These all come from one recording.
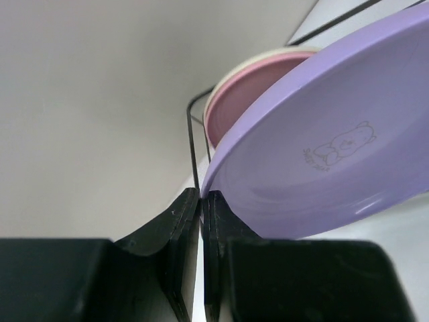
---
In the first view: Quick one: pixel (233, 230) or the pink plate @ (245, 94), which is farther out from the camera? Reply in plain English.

Looking at the pink plate @ (245, 94) and pixel (233, 230), the one further back is the pink plate @ (245, 94).

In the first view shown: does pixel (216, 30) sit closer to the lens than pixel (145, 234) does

No.

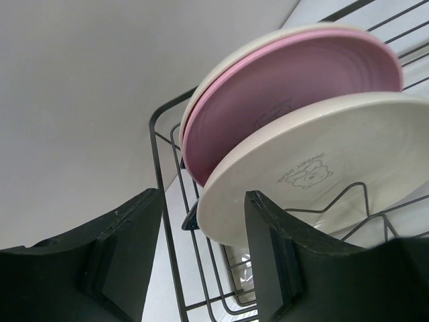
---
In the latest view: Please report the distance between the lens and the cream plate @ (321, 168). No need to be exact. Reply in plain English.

The depth of the cream plate @ (321, 168) is 22 cm.

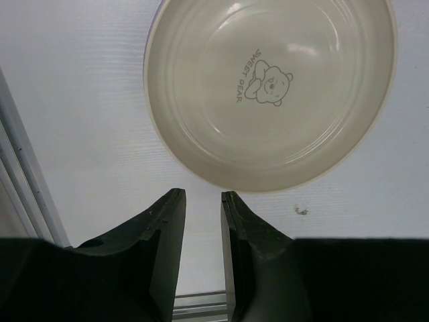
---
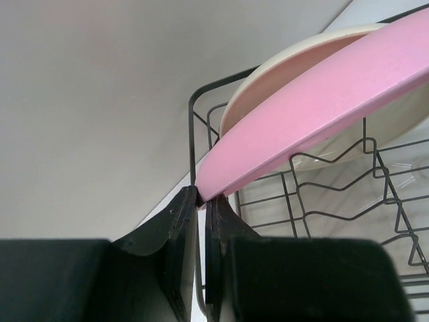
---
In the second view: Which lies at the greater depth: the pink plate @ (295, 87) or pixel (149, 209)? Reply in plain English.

Of the two, the pink plate @ (295, 87) and pixel (149, 209), the farther is the pink plate @ (295, 87).

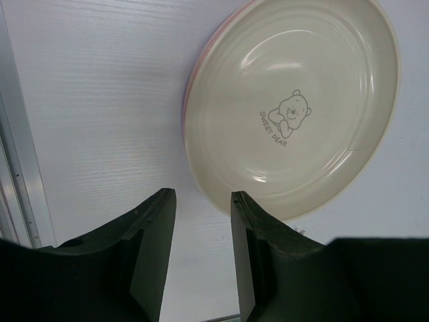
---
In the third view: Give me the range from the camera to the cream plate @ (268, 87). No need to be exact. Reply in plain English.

The cream plate @ (268, 87) has a depth from the camera of 22 cm.

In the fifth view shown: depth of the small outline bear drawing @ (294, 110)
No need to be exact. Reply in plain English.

The image puts the small outline bear drawing @ (294, 110) at a depth of 24 cm.

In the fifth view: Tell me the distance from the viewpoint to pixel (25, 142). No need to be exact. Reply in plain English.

The image puts pixel (25, 142) at a depth of 22 cm.

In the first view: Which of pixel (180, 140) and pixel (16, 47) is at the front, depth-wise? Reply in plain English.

Comparing how far pixel (180, 140) and pixel (16, 47) are from the camera, the nearer is pixel (16, 47).

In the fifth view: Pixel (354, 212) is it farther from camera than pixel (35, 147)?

Yes.

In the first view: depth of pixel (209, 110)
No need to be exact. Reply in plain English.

The distance between the lens and pixel (209, 110) is 32 cm.

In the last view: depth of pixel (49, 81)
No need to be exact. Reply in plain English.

Pixel (49, 81) has a depth from the camera of 20 cm.

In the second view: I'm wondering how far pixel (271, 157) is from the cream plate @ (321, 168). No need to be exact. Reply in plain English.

A straight line from the cream plate @ (321, 168) to pixel (271, 157) would be 6 cm long.

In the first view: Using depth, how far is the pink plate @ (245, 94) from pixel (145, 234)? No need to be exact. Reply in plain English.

The actual distance between the pink plate @ (245, 94) and pixel (145, 234) is close to 27 cm.

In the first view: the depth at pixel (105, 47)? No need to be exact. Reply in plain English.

Pixel (105, 47) has a depth from the camera of 35 cm.

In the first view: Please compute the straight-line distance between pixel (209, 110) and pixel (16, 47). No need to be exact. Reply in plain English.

Taking depth into account, pixel (209, 110) and pixel (16, 47) are 23 cm apart.

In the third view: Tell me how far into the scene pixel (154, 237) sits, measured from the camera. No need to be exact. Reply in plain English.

The distance from the camera to pixel (154, 237) is 8 cm.

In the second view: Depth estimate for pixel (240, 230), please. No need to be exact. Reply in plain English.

Relative to the camera, pixel (240, 230) sits at a depth of 24 cm.

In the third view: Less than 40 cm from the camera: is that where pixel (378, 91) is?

Yes.

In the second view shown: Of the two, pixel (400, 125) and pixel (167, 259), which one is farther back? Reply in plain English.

Between pixel (400, 125) and pixel (167, 259), the object deeper in the scene is pixel (167, 259).

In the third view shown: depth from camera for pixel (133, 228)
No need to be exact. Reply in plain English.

Relative to the camera, pixel (133, 228) sits at a depth of 9 cm.

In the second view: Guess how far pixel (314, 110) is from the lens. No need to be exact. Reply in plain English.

The camera depth at pixel (314, 110) is 14 cm.

